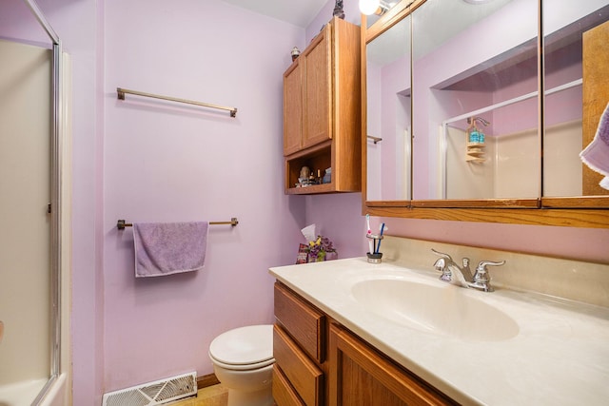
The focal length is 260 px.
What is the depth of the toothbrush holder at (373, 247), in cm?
120.4
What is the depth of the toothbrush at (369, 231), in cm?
122.6
